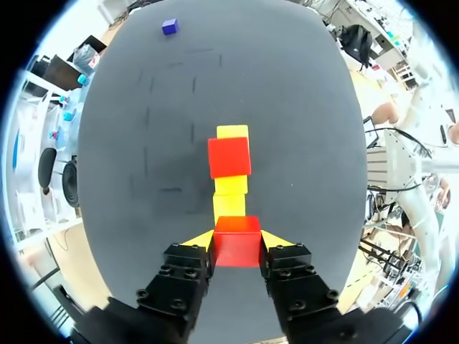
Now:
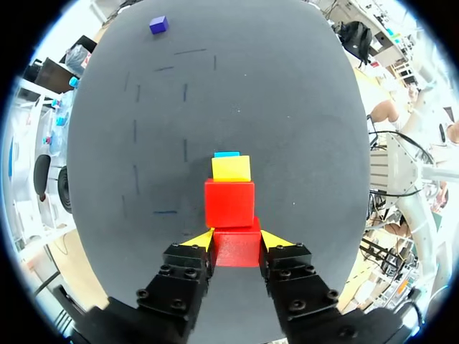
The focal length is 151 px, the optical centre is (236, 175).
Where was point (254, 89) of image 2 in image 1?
[255, 84]
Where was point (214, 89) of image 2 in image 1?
[219, 83]
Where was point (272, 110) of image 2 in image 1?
[271, 103]
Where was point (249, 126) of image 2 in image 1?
[250, 115]
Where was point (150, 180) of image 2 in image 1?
[158, 161]
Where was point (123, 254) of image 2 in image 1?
[125, 236]
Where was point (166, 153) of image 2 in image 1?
[175, 137]
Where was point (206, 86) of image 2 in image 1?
[213, 80]
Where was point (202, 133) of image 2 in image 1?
[208, 120]
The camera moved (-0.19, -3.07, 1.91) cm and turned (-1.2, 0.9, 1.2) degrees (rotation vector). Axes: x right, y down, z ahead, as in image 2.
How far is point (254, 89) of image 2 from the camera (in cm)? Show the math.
Same point in image 1: (255, 84)
Lens distortion: too large to triangulate
Estimated depth ≈ 20.7 cm
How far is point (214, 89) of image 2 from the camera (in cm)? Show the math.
Same point in image 1: (219, 83)
Lens distortion: too large to triangulate
Estimated depth ≈ 20.0 cm
